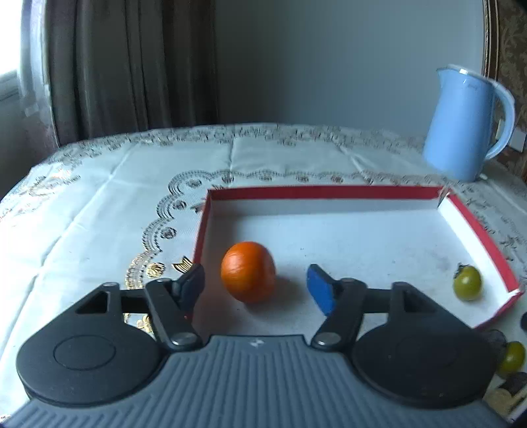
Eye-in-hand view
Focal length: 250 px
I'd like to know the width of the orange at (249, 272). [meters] My estimate is 0.039 meters.
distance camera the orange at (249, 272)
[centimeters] Close to 15.9 centimeters.
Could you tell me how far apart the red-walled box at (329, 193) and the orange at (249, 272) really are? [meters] It's about 0.149 meters.
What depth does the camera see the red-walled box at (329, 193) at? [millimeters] The depth is 265 millimeters.
